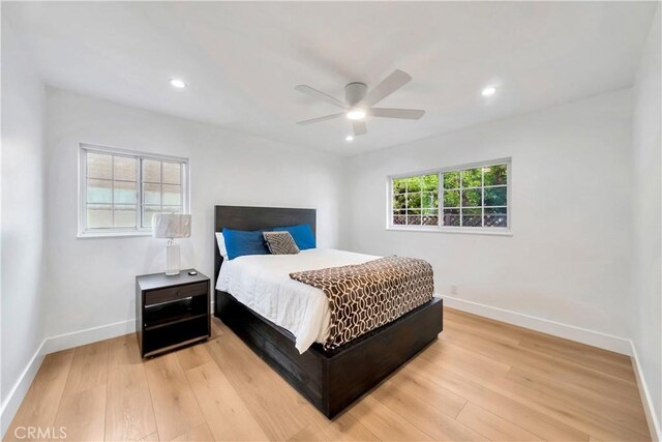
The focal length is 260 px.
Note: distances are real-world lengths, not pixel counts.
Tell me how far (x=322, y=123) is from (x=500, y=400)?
309 centimetres

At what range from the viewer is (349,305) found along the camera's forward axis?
1773 mm

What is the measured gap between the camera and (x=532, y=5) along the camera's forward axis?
4.63 ft

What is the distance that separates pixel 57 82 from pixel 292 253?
267 cm

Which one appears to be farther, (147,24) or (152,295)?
(152,295)

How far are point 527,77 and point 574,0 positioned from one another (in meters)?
0.80

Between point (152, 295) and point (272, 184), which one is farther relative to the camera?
point (272, 184)

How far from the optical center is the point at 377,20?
4.93ft

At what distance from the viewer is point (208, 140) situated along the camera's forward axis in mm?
3209

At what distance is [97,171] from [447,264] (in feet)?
13.9

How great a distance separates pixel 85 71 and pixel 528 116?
420 centimetres

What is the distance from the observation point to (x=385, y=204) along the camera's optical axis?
170 inches

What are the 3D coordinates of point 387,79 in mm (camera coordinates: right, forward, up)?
(378, 1725, 951)

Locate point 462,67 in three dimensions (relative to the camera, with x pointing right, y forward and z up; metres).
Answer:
(1.02, 1.98, 1.18)

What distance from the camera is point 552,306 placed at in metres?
2.67

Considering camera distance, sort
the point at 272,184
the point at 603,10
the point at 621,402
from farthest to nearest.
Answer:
the point at 272,184
the point at 621,402
the point at 603,10

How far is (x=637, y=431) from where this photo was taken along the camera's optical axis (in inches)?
59.0

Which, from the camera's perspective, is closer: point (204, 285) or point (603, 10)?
point (603, 10)

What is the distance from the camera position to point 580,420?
1575mm

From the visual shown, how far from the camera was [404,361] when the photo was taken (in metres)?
2.18

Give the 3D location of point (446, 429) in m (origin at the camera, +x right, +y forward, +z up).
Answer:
(0.68, 1.51, -1.22)

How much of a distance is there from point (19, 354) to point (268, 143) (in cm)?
314

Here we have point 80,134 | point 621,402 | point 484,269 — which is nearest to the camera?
point 621,402
